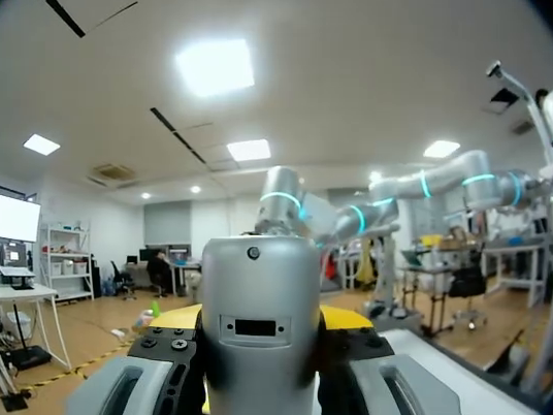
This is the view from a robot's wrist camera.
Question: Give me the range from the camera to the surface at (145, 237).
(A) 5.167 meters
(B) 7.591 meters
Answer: (A)

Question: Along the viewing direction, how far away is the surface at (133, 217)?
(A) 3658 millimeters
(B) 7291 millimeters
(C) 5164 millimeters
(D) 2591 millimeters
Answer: (C)

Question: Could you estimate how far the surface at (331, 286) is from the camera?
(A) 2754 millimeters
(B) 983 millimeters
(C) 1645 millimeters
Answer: (C)

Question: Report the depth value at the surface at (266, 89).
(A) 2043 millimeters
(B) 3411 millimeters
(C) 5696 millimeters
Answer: (A)

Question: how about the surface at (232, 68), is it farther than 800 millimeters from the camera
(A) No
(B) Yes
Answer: (B)

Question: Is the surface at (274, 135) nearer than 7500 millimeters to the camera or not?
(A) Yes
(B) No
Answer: (A)

